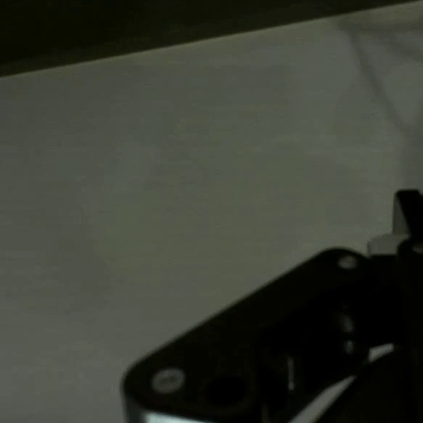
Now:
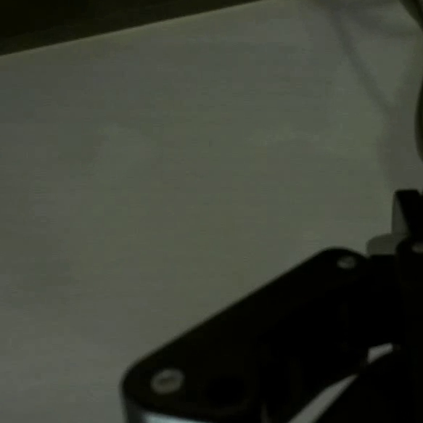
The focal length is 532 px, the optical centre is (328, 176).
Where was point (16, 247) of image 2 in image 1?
[69, 247]
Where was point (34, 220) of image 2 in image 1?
[87, 222]
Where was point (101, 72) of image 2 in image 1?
[155, 84]
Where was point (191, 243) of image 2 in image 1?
[238, 247]
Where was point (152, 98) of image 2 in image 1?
[204, 109]
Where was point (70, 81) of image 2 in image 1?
[126, 92]
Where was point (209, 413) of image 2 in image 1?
on the gripper
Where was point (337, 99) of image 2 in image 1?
[381, 113]
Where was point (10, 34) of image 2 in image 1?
[70, 47]
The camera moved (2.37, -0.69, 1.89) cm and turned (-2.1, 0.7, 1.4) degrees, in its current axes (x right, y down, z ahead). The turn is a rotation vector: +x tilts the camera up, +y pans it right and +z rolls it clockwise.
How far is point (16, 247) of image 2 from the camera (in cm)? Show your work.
Same point in image 1: (69, 247)
Lens distortion: small
Corrected for the turn = (69, 247) rotated by (2.1, -0.7, -1.4) degrees = (64, 234)
Disparity in x = 64 - 16 = 48 px
Pixels from centre = 64 - 328 = -264 px
Depth = (focal length * move right - pixels from centre * move ahead) / disparity = (532 * 2.37 - (-264) * 1.89) / 48 = (1260.84 - (-498.96)) / 48 = 1759.8 / 48 = 36.7 cm
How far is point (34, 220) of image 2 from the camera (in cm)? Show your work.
Same point in image 1: (87, 222)
Lens distortion: small
Corrected for the turn = (87, 222) rotated by (2.1, -0.7, -1.4) degrees = (81, 209)
Disparity in x = 81 - 34 = 47 px
Pixels from centre = 81 - 328 = -247 px
Depth = (focal length * move right - pixels from centre * move ahead) / disparity = (532 * 2.37 - (-247) * 1.89) / 47 = (1260.84 - (-466.83)) / 47 = 1727.67 / 47 = 36.8 cm
